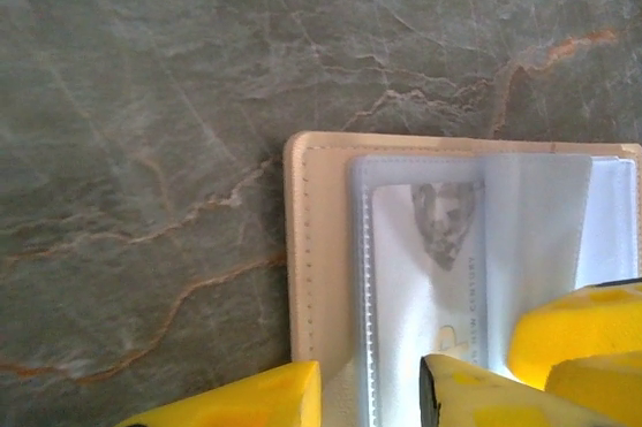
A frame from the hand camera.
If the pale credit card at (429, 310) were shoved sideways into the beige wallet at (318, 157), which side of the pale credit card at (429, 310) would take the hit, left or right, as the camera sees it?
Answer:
left
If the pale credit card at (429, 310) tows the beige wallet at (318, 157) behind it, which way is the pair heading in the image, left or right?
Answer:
right
